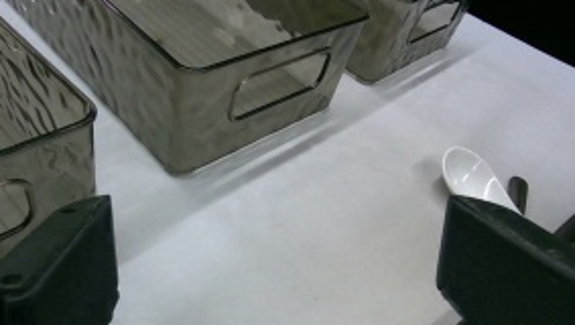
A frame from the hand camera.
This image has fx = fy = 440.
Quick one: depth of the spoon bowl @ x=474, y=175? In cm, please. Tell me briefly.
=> The spoon bowl @ x=474, y=175 has a depth from the camera of 33.6 cm.
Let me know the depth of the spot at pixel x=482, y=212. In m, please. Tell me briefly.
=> The spot at pixel x=482, y=212 lies at roughly 0.089 m from the camera.
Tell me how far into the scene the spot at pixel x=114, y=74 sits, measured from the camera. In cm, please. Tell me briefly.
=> From the lens, the spot at pixel x=114, y=74 is about 26.0 cm away.
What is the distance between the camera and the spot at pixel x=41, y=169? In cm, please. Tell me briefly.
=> The spot at pixel x=41, y=169 lies at roughly 16.6 cm from the camera.
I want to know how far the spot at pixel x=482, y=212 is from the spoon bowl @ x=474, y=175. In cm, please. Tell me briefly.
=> The distance from the spot at pixel x=482, y=212 to the spoon bowl @ x=474, y=175 is 26.5 cm.
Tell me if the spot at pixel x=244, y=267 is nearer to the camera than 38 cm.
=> Yep.
